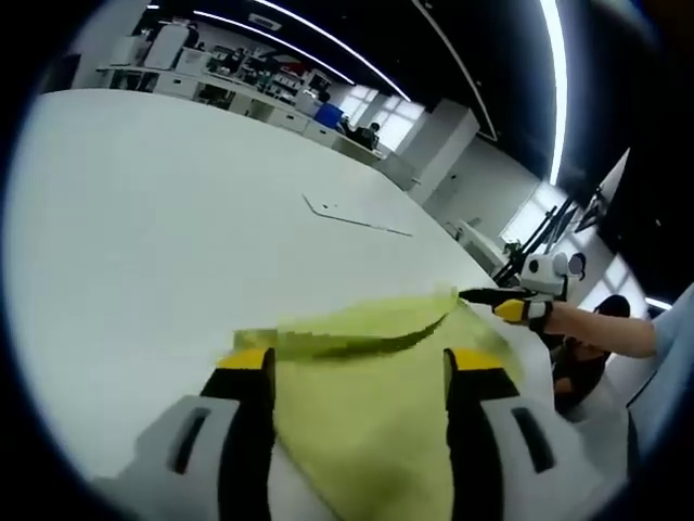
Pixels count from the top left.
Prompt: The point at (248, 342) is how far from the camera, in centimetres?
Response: 12.5

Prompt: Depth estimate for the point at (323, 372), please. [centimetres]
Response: 13.9

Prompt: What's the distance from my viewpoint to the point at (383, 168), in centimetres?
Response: 276.9

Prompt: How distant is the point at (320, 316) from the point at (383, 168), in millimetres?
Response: 2847

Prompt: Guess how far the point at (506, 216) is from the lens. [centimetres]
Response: 392.1

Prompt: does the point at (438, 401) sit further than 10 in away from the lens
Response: no

